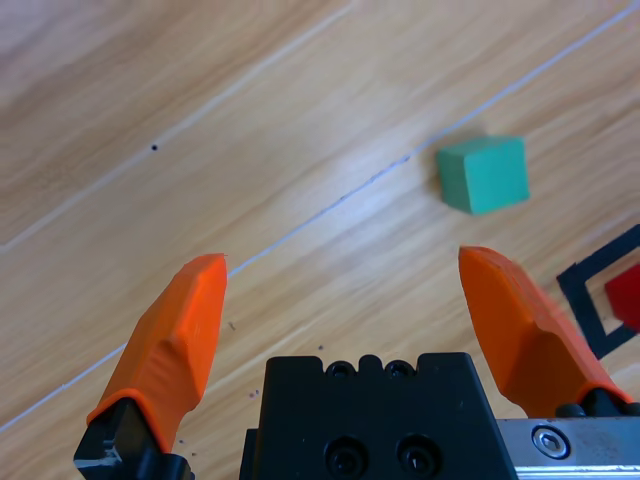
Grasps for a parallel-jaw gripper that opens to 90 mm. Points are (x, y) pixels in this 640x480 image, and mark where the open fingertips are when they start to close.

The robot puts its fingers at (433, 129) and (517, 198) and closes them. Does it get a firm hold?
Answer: Yes

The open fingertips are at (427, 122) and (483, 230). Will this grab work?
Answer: Yes

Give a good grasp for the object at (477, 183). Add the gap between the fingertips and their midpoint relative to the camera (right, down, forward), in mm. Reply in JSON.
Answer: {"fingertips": [[429, 202], [506, 128]], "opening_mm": 71, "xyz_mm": [102, -53, 269]}

